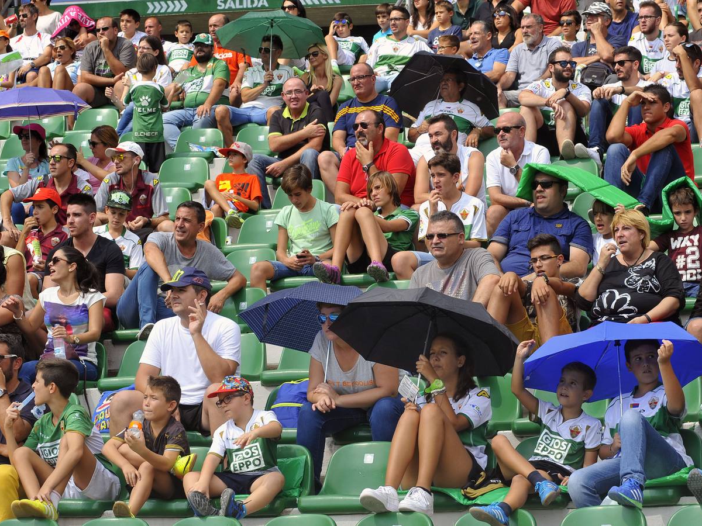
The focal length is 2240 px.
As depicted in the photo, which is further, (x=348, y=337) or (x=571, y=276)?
(x=571, y=276)

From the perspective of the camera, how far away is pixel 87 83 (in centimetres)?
2081

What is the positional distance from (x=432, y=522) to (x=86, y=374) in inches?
139

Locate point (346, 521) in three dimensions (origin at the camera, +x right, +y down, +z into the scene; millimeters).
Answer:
(-22, 1152, 10008)

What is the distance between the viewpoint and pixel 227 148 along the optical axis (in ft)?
55.2

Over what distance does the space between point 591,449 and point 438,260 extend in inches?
86.2

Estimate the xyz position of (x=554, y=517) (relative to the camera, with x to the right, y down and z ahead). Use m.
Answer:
(0.86, 1.07, 9.45)

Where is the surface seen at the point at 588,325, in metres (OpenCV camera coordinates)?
(1.24, 0.33, 11.76)

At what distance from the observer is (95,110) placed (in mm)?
20386

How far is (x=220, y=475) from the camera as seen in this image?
33.4 ft

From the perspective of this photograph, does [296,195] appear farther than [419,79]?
No

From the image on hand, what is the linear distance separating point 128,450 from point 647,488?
8.24 ft

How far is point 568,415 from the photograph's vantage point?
10049 millimetres

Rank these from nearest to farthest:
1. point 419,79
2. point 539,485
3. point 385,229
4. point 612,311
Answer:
point 539,485, point 612,311, point 385,229, point 419,79

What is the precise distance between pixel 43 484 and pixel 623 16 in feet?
33.9

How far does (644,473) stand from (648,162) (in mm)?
5208

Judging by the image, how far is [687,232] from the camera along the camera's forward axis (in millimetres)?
12395

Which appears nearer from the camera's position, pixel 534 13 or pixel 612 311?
pixel 612 311

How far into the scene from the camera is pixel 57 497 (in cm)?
1054

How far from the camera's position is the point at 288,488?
10.3 m

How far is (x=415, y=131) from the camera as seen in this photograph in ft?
55.1

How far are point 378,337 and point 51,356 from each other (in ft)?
8.18

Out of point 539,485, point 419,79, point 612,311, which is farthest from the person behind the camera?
point 419,79
